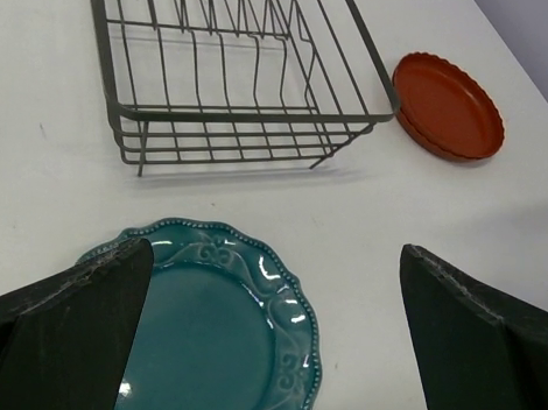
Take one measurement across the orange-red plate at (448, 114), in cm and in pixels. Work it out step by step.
True size ≈ 16.9 cm
Edge pixels: (399, 65), (490, 156)
Size in pixels = √((490 - 399)² + (156 - 65)²) = 129 px
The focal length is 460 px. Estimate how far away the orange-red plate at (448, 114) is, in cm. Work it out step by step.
Distance from the camera = focal length · true size / size in pixels = 460 · 16.9 / 129 = 60.3 cm
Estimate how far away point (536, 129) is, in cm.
67.9
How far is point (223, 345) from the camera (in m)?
0.356
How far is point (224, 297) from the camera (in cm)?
37.3
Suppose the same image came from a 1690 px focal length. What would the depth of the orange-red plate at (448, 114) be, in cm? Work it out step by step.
Distance from the camera = focal length · true size / size in pixels = 1690 · 16.9 / 129 = 221.4 cm
